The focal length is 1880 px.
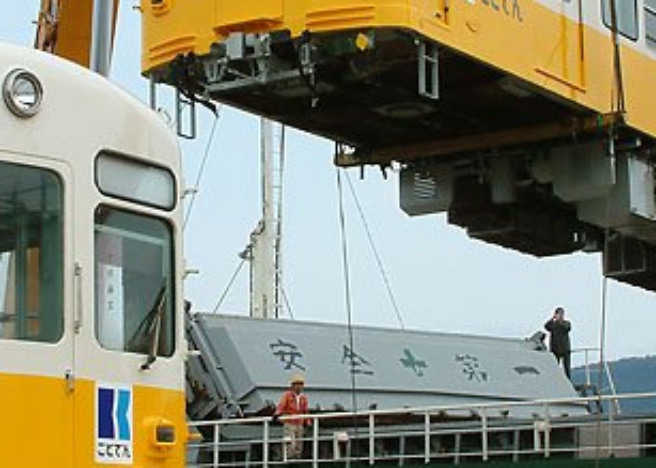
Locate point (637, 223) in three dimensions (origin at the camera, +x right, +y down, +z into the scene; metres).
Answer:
(3.23, -0.11, 19.61)

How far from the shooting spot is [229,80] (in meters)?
16.6

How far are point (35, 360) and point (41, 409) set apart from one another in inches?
9.7

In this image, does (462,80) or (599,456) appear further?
(599,456)

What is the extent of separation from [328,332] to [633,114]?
908 cm

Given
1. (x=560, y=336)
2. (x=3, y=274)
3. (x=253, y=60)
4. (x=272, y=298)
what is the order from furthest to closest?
(x=272, y=298)
(x=560, y=336)
(x=253, y=60)
(x=3, y=274)

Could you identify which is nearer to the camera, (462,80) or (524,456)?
(462,80)

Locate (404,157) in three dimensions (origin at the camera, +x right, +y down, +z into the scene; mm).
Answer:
(813, -814, 19887)

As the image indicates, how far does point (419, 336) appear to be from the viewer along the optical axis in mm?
27809

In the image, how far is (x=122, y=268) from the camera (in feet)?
32.4

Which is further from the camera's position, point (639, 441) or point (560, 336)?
point (560, 336)

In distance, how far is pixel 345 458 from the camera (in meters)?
23.3

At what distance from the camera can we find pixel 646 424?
21378 mm

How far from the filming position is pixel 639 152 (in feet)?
63.3

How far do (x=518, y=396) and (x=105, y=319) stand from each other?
18579 millimetres

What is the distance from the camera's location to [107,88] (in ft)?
32.8

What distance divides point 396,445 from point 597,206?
5636mm

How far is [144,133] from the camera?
10.1m

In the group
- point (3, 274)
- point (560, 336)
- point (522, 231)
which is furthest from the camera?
point (560, 336)

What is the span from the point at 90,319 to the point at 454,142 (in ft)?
33.9

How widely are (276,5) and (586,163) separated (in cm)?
446

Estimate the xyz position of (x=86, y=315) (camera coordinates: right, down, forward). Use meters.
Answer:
(-1.23, 0.41, 9.58)

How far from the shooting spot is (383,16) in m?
15.5
